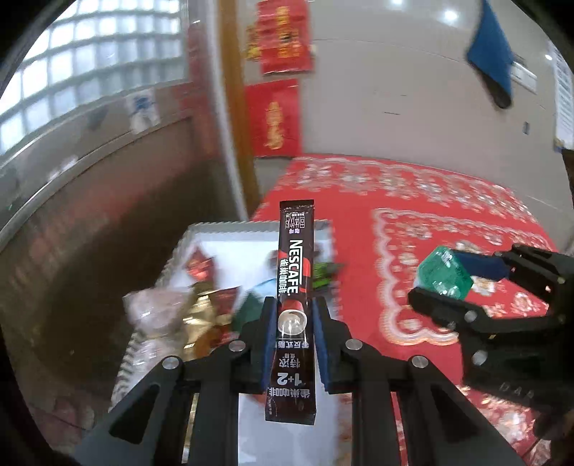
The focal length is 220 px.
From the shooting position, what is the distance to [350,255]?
12.50 inches

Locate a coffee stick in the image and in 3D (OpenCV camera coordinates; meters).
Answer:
[295, 265], at (0.002, 0.012, 0.135)

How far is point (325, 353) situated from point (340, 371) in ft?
0.034

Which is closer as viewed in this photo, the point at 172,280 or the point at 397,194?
the point at 172,280

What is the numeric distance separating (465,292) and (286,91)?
676 mm

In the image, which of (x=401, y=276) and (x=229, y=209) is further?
(x=229, y=209)

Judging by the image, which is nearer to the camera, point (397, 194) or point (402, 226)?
point (402, 226)

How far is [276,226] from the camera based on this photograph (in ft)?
1.072

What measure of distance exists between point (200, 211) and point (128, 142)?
30.3 cm

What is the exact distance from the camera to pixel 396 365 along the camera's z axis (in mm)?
66

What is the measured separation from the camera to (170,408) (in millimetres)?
44

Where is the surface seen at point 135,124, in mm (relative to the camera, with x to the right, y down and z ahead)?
(-297, -232, 290)

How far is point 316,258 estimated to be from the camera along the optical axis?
27.3 centimetres

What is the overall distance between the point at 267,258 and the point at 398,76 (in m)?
0.629

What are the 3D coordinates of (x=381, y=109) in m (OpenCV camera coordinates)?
(0.267, -0.410, 0.526)

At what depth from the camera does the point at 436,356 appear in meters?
0.187

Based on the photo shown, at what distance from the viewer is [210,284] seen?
0.274m

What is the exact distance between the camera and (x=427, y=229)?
0.353 meters
